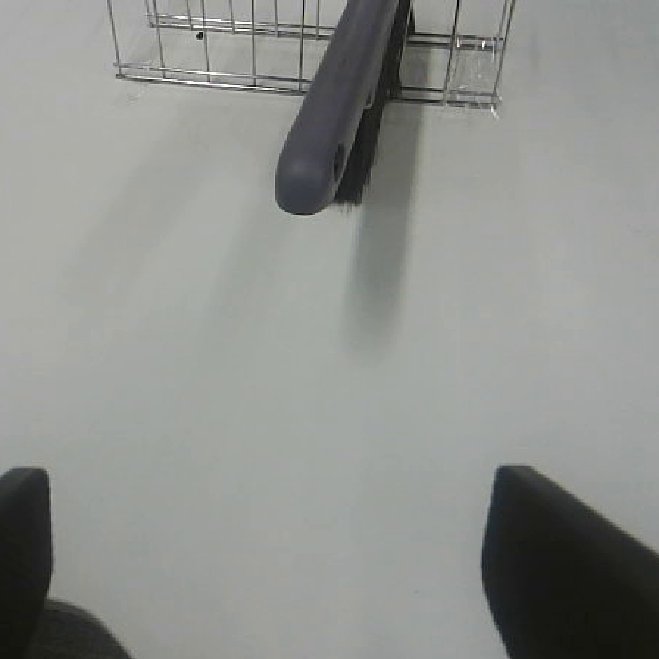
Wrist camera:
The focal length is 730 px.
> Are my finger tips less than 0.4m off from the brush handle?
Yes
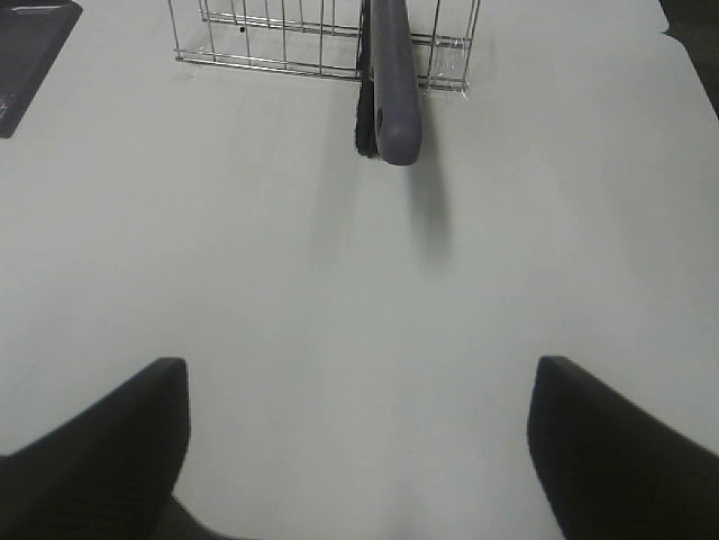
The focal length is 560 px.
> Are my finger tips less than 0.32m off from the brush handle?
Yes
